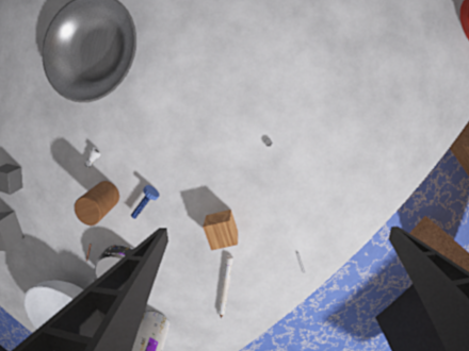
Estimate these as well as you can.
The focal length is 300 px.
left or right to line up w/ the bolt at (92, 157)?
Left.

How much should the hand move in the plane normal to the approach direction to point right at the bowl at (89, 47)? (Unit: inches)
9.1in to the left / 4.5in up.

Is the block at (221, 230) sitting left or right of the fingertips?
Left.

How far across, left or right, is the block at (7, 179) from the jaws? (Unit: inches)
15.2in to the left.

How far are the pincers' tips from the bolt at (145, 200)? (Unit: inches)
11.8in.

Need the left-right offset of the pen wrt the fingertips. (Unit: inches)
1.9in to the left.

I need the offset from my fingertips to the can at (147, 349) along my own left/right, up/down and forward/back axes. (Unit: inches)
6.5in to the left / 12.3in down / 5.9in forward.

